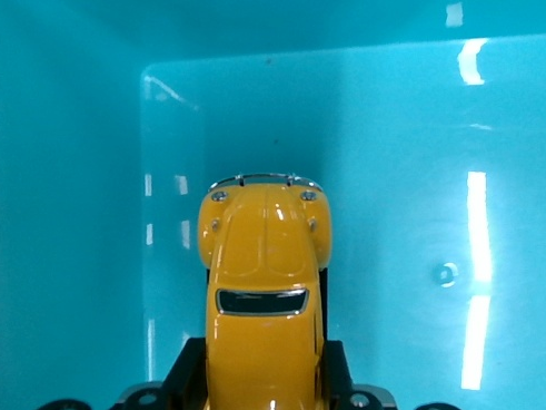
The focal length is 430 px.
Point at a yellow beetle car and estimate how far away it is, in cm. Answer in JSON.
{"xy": [264, 223], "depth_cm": 13.9}
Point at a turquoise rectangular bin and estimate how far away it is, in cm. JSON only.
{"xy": [447, 76], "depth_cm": 19.5}
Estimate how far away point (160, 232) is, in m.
0.21
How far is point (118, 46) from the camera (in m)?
0.19
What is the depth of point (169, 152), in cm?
21.2
